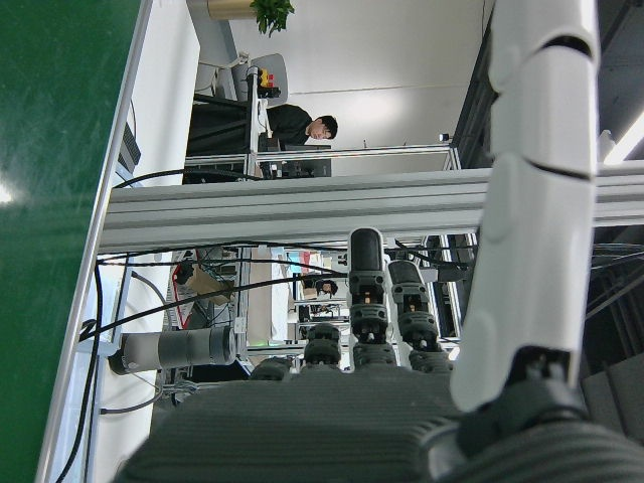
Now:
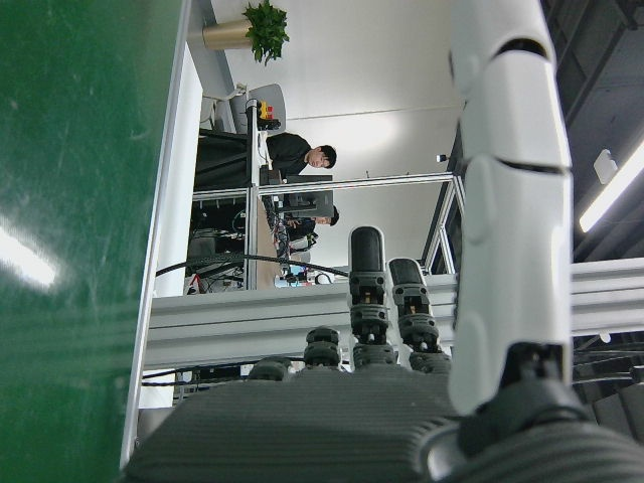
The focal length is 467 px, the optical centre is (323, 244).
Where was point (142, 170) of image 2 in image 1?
[109, 42]
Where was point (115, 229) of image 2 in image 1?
[79, 76]
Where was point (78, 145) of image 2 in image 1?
out of view
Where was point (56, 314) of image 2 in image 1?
[21, 109]
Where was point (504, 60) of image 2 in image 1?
moved
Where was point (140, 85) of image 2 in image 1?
out of view
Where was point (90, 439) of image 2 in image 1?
[49, 224]
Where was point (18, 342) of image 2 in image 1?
out of view
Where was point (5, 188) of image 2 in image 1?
out of view
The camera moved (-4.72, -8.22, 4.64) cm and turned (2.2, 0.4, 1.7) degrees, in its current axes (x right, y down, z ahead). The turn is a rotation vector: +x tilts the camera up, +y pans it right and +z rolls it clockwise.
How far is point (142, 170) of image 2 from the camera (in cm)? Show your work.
In image 1: (109, 42)
Lens distortion: small
With the camera's turn undone = (109, 42) rotated by (-2.2, -0.4, -1.7) degrees = (103, 69)
Disparity in y = 69 - 170 = -101 px
Pixels from centre = 69 - 244 = -175 px
Depth = (focal length * move down - pixels from centre * move ahead) / disparity = (467 * (-8.22) - (-175) * 4.64) / (-101) = (-3838.74 - (-812)) / (-101) = -3026.74 / (-101) = 30.0 cm
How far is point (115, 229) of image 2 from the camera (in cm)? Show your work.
In image 1: (79, 76)
Lens distortion: small
With the camera's turn undone = (79, 76) rotated by (-2.2, -0.4, -1.7) degrees = (73, 103)
Disparity in y = 103 - 229 = -126 px
Pixels from centre = 103 - 244 = -141 px
Depth = (focal length * move down - pixels from centre * move ahead) / disparity = (467 * (-8.22) - (-141) * 4.64) / (-126) = (-3838.74 - (-654.24)) / (-126) = -3184.5 / (-126) = 25.3 cm
